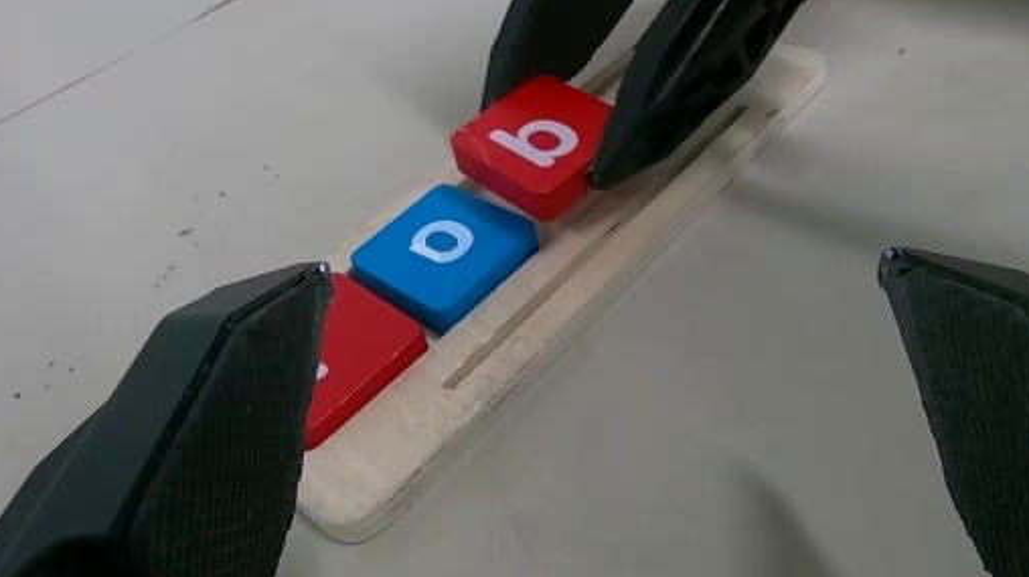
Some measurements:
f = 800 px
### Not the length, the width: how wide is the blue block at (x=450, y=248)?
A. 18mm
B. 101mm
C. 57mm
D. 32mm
D

